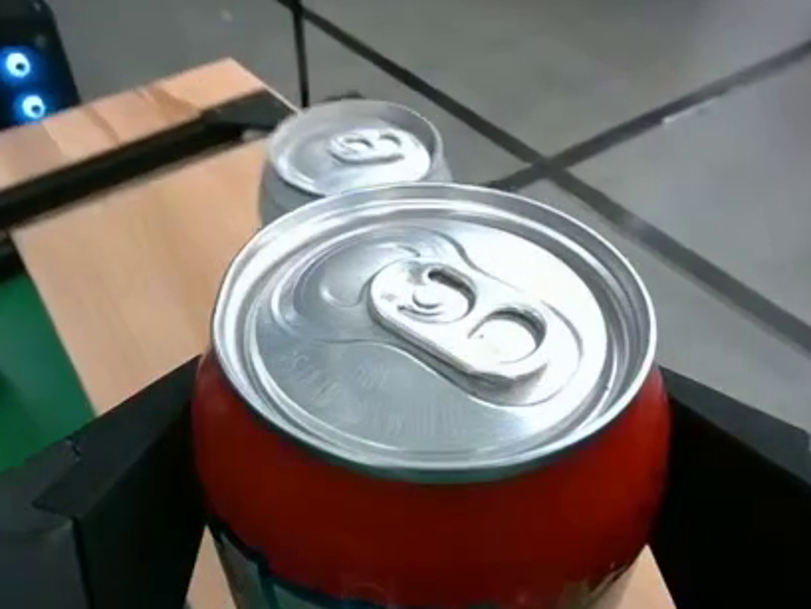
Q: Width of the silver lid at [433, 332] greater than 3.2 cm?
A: yes
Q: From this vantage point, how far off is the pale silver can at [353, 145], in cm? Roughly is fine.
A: about 20 cm
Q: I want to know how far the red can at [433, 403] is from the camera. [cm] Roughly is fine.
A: about 7 cm
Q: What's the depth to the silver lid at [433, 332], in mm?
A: about 77 mm
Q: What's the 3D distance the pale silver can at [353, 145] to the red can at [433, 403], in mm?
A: about 143 mm
